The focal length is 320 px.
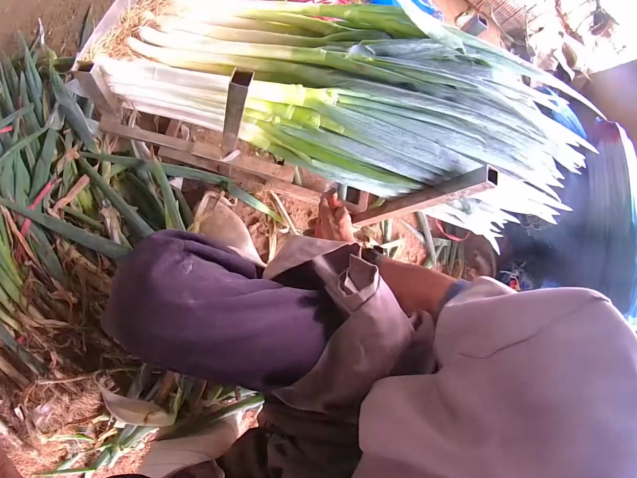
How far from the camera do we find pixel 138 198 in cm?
64.7

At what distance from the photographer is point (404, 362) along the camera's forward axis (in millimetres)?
351

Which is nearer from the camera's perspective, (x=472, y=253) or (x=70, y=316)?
(x=70, y=316)

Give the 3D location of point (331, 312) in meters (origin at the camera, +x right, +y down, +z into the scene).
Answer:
(0.017, 0.093, 0.398)

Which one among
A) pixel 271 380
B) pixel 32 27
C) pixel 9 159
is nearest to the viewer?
pixel 271 380

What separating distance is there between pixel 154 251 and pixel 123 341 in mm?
91

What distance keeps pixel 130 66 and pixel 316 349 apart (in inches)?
18.82

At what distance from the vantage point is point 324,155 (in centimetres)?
50.7

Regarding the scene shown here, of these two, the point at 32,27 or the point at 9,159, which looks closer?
the point at 9,159

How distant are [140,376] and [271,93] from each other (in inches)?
22.30

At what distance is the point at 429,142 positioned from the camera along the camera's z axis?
1.417 ft

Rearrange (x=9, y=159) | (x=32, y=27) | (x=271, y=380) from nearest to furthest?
(x=271, y=380) < (x=9, y=159) < (x=32, y=27)

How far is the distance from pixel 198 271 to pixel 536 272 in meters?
0.913

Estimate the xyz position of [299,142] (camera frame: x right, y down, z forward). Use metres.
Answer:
(-0.030, -0.155, 0.501)

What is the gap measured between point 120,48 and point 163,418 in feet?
2.300

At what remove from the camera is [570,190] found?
2.492 feet

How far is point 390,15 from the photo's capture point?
0.469m

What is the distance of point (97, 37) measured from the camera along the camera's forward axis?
1.187 feet

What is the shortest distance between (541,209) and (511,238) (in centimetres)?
40.6

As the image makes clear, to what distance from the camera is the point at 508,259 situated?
0.916 m

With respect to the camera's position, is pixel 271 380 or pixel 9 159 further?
pixel 9 159

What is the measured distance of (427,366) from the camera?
339 millimetres

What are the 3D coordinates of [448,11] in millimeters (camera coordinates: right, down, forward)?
(644, -1046, 1142)
